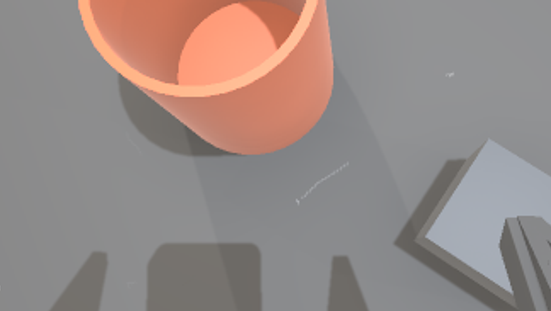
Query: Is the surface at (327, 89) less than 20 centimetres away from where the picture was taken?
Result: no
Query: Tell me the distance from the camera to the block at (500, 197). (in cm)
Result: around 23.6 centimetres
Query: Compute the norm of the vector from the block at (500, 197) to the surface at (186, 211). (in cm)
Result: around 12.8 centimetres
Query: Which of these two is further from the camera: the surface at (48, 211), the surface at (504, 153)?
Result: the surface at (48, 211)
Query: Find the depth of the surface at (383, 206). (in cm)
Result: around 28.9 centimetres
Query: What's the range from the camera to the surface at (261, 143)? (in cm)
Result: around 27.4 centimetres
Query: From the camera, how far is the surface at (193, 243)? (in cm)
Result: around 29.5 centimetres
